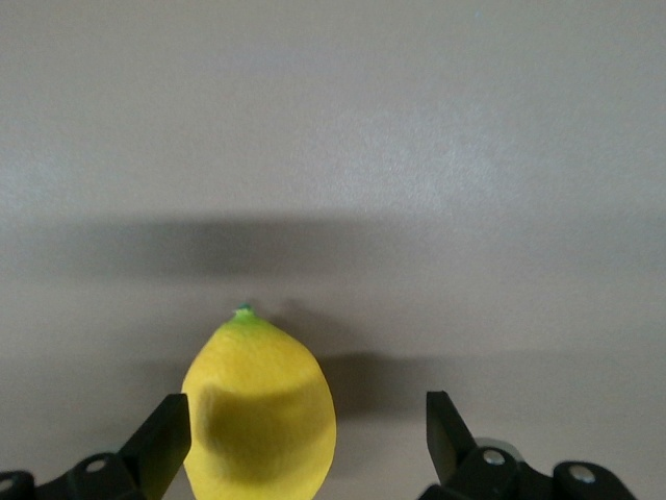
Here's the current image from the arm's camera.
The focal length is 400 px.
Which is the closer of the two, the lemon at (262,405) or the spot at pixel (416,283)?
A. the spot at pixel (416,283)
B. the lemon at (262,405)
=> B
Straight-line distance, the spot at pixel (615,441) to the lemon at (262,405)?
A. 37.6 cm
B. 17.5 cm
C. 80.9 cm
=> B
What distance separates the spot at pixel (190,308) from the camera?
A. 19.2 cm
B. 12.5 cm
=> A
